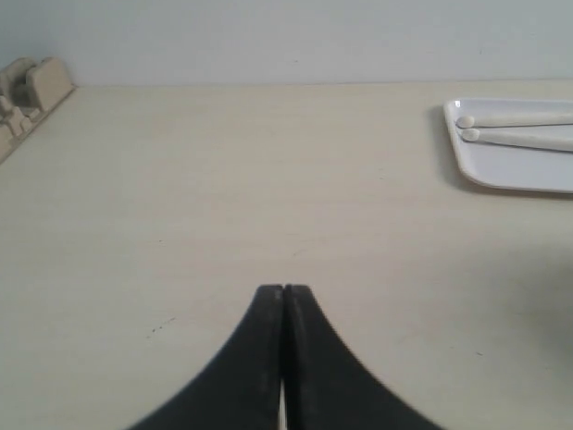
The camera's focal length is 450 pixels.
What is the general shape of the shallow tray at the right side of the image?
Rectangular
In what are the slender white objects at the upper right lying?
In the pale tray
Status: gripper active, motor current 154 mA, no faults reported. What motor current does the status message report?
The reported motor current is 154 mA.
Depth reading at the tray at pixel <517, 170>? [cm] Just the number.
46.3
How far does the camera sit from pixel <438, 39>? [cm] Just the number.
61.1
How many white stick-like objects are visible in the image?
Two sticks
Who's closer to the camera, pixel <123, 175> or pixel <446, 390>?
pixel <446, 390>
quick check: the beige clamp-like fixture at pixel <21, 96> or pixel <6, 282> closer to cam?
pixel <6, 282>
